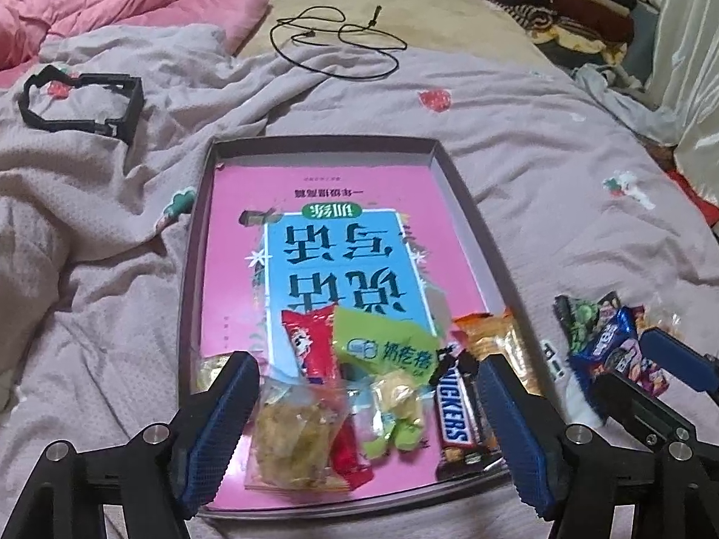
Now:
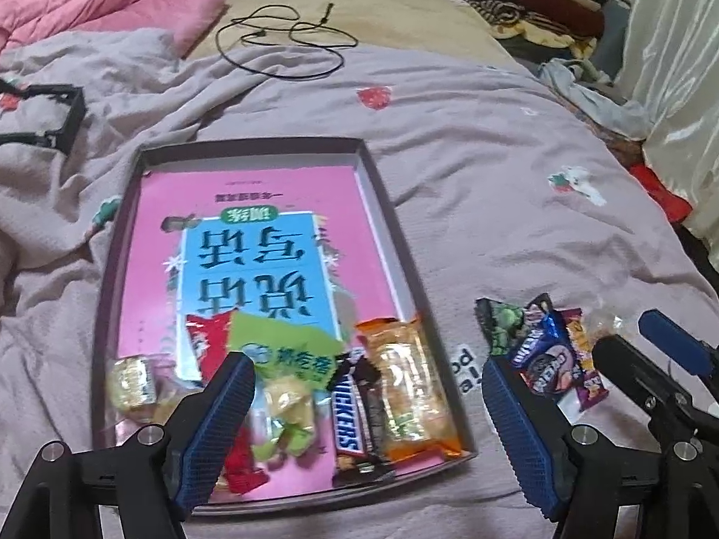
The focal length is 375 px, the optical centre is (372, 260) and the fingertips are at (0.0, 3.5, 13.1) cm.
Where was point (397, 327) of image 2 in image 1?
[493, 321]
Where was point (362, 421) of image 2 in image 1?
[469, 412]
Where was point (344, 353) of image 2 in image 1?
[444, 347]
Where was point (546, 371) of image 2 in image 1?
[620, 364]
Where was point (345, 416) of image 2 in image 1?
[453, 408]
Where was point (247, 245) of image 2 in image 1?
[333, 241]
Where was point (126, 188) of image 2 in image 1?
[201, 180]
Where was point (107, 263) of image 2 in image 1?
[187, 256]
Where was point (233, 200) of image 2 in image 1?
[313, 196]
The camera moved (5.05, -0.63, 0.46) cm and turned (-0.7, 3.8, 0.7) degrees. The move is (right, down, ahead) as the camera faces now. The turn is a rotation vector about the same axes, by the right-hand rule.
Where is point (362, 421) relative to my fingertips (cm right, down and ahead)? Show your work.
Same point in image 1: (469, 412)
Lens distortion: too large to triangulate
Depth ≈ 20.3 cm
Right of the camera ≈ -0.6 cm
Down from the camera ≈ 9.3 cm
From the fingertips = (right, down, depth) − fingertips = (-0.6, 9.3, 20.3) − (0.0, 3.5, 13.1) = (-0.6, 5.8, 7.2) cm
Would the fingertips close on that exact spot? no
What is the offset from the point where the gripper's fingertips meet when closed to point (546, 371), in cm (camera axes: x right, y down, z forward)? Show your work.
Same point in image 1: (620, 364)
Lens distortion: too large to triangulate
Depth ≈ 25.1 cm
Right of the camera ≈ 13.1 cm
Down from the camera ≈ 8.3 cm
From the fingertips = (right, down, depth) − fingertips = (13.1, 8.3, 25.1) − (0.0, 3.5, 13.1) = (13.1, 4.8, 12.0) cm
Would the fingertips close on that exact spot? no
